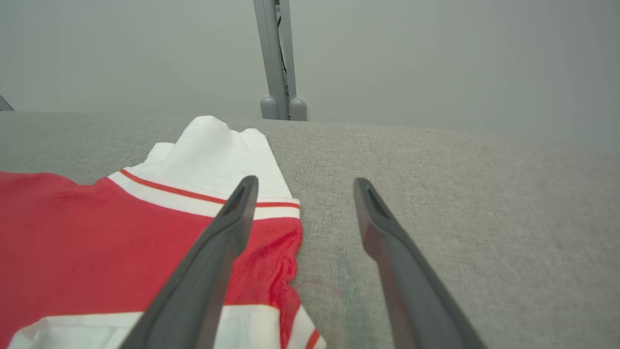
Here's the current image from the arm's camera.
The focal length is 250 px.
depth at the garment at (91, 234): 15.0 cm
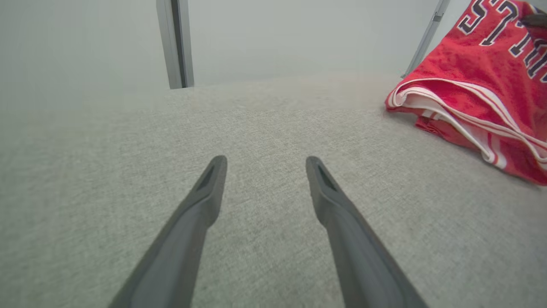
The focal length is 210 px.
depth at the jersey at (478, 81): 22.9 cm
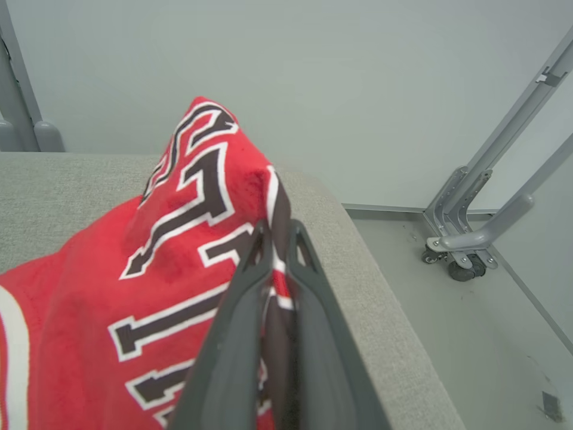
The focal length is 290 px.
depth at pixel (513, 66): 61.9 cm
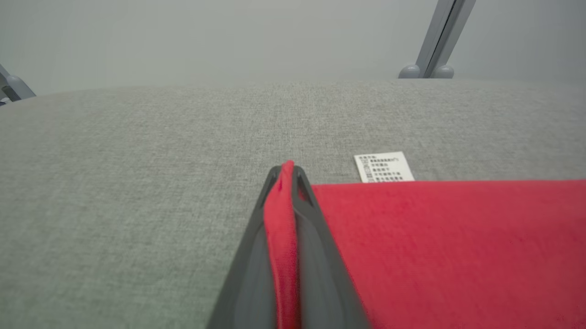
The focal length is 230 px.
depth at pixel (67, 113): 17.9 cm
